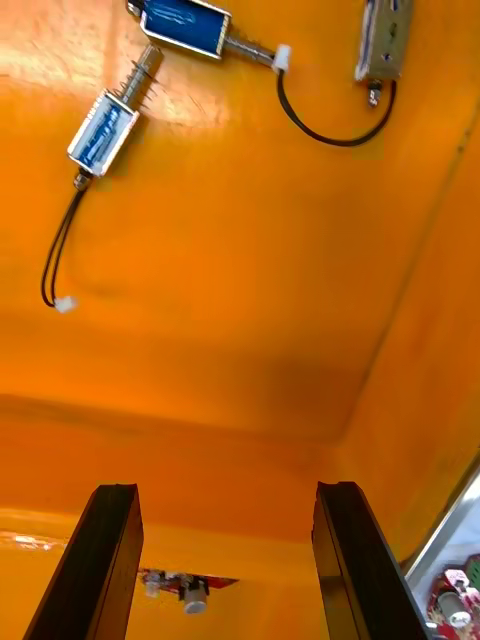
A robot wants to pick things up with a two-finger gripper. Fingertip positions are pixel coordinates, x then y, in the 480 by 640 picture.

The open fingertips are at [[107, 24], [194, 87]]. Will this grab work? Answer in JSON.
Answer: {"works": false, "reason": "slips"}

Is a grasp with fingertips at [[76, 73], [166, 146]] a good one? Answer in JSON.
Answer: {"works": true}

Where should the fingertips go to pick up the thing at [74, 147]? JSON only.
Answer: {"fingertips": [[79, 79], [162, 140]]}

